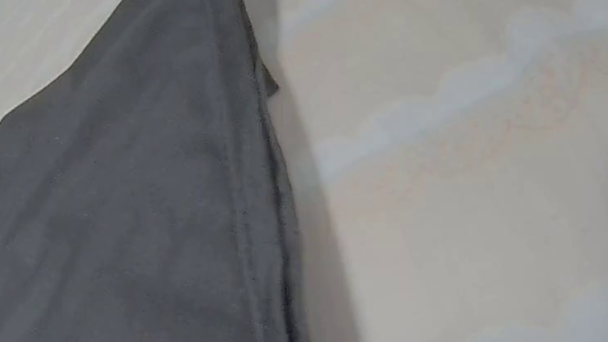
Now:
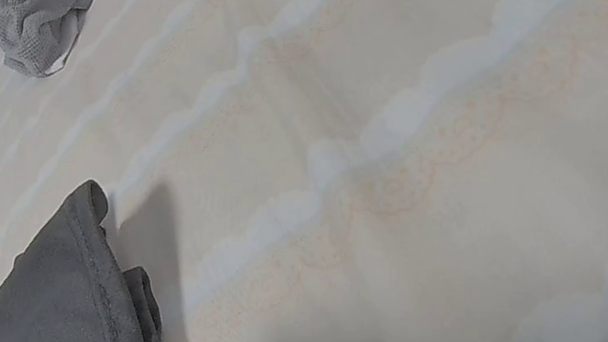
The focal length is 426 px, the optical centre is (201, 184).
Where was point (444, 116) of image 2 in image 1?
out of view
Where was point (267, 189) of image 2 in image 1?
out of view
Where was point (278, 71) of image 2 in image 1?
out of view
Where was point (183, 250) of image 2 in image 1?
out of view
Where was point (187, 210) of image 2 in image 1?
out of view
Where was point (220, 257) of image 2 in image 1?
out of view
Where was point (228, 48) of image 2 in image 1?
out of view
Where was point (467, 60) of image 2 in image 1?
out of view
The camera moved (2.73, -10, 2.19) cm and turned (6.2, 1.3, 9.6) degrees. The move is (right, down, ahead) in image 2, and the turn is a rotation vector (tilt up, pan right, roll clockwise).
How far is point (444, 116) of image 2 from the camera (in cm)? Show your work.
Match in image 1: out of view, so can't triangulate
Depth by eye ≈ 11.6 cm
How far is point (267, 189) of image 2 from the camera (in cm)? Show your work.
Match in image 1: out of view, so can't triangulate
Depth by eye ≈ 15.4 cm
